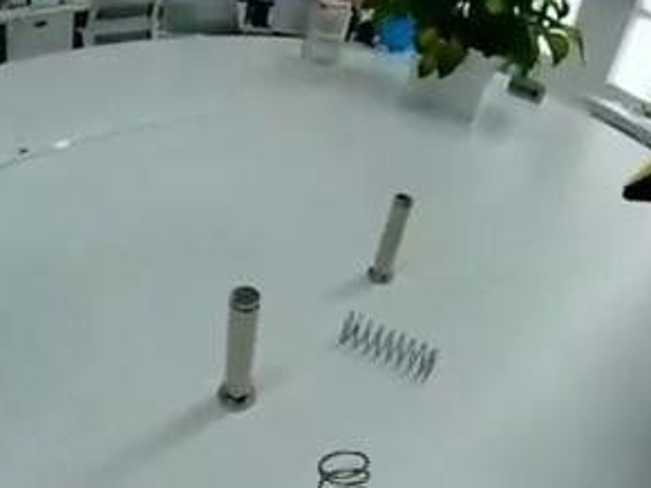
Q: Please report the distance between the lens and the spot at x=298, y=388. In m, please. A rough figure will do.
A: Roughly 0.21 meters.
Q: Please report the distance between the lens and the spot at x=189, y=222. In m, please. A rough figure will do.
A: Roughly 0.32 meters.
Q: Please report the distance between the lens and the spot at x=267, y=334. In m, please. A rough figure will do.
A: Roughly 0.24 meters.
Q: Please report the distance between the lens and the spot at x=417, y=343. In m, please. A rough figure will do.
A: Roughly 0.26 meters.
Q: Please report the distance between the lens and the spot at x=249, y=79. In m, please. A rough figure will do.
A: Roughly 0.73 meters.
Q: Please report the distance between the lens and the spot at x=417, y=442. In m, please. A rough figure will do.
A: Roughly 0.20 meters.
